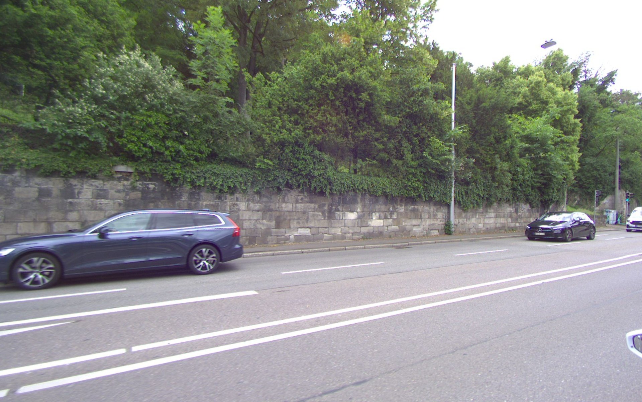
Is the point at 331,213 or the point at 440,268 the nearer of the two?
the point at 440,268

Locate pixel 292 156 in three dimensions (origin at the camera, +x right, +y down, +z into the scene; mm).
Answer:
(-1169, -1703, 12547)

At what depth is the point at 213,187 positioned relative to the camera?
36.3 feet

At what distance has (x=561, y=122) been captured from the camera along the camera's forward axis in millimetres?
28232

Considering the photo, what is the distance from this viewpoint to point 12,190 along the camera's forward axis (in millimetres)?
8568

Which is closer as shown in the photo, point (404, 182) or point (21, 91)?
point (21, 91)

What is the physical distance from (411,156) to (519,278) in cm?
1018

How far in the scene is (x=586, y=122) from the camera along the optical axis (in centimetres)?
3711

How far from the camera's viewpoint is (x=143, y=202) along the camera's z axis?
398 inches

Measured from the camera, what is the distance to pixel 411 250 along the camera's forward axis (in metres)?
11.1

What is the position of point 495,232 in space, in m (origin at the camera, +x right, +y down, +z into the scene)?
(9.19, 1.49, 17.56)

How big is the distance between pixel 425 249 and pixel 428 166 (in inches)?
261

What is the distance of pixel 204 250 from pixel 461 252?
25.9ft

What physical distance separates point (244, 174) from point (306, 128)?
2990 millimetres

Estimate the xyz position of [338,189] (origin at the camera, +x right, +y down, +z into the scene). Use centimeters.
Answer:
(65, -57, 1393)

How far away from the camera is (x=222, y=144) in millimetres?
11589

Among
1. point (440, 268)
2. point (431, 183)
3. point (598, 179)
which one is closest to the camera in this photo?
point (440, 268)

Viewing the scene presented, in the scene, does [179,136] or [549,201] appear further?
[549,201]

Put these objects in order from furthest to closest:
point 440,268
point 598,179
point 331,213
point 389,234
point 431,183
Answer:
point 598,179
point 431,183
point 389,234
point 331,213
point 440,268

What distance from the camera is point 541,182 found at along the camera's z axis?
22568 mm

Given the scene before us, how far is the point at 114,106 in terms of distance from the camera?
947cm

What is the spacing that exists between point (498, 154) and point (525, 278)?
14.9 m

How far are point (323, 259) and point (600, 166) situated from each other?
125 feet
